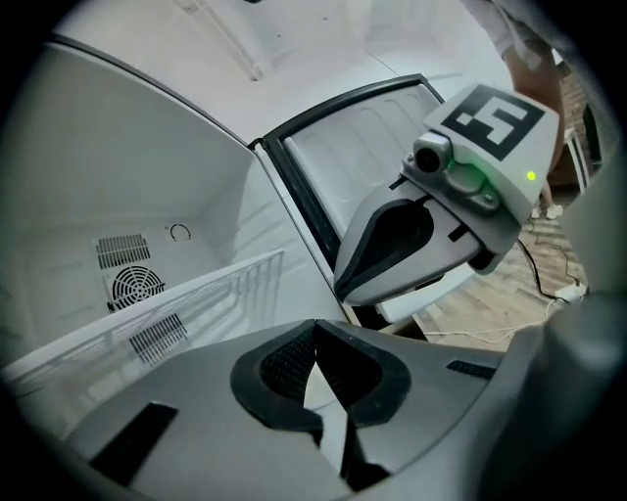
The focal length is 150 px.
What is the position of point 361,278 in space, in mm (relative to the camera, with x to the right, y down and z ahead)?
(35, 21, 103)

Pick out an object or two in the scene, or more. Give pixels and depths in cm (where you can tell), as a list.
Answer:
- fridge door (363, 166): 23.3 cm
- round fan grille (135, 285)
- white wire rack (196, 302)

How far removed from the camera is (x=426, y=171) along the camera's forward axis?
0.083 meters

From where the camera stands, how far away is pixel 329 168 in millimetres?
239

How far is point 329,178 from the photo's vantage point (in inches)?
9.49

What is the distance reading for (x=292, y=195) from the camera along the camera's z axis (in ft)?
0.823

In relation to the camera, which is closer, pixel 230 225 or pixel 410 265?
pixel 410 265

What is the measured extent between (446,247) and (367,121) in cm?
28.0

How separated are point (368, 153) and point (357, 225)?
0.191 m

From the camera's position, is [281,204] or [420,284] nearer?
[420,284]

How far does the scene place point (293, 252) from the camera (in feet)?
0.858

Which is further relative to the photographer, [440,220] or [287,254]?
[287,254]

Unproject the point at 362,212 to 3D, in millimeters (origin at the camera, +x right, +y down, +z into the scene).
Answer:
(45, -34, 130)

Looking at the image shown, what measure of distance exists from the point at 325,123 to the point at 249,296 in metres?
0.371

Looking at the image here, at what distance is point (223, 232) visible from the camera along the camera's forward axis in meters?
0.275

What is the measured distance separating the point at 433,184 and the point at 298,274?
0.767 feet

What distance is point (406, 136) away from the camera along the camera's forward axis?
216mm

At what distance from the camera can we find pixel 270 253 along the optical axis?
255 mm
